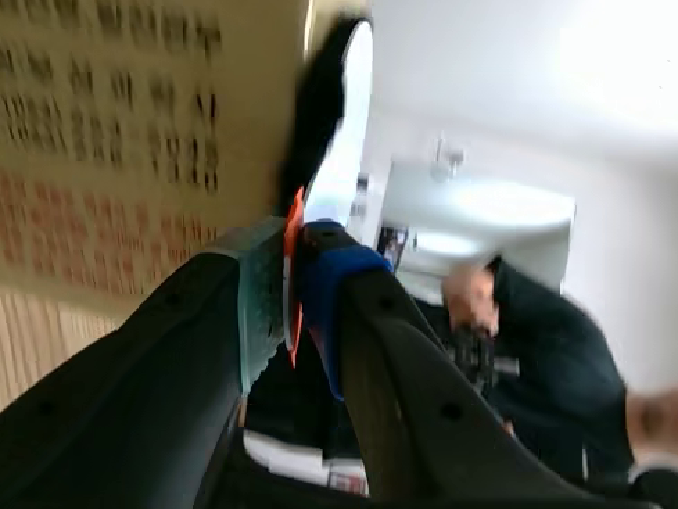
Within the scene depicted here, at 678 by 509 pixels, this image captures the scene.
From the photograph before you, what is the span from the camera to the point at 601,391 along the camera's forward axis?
949 mm

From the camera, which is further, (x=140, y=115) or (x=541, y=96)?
(x=541, y=96)

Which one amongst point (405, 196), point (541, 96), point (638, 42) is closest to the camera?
point (638, 42)

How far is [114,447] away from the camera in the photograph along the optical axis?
0.207 feet

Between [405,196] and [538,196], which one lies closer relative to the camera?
[538,196]

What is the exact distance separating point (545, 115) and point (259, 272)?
2250mm

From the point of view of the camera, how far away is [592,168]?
2.395 metres

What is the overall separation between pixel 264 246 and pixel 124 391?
0.042 metres

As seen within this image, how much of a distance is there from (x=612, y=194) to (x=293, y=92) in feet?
8.482

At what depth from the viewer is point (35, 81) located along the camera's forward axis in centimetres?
13.0

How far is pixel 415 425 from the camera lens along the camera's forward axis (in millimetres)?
64

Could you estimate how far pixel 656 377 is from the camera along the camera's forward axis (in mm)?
2331

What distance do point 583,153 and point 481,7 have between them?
3.470 ft

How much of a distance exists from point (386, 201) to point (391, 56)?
0.920m

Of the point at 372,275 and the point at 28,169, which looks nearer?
the point at 372,275

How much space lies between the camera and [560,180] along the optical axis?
7.934ft

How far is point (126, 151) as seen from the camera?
0.447 feet

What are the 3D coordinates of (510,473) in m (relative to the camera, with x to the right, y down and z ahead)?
(0.018, 0.023, 0.059)

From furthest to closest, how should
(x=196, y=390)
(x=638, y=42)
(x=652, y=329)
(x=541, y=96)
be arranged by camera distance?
(x=652, y=329)
(x=541, y=96)
(x=638, y=42)
(x=196, y=390)

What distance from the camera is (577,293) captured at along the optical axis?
2398 millimetres

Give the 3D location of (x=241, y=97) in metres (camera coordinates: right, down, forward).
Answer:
(-0.022, -0.035, 0.121)

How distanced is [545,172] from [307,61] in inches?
99.25

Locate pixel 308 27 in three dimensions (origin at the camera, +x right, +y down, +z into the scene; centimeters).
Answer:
(-0.6, -4.8, 11.2)
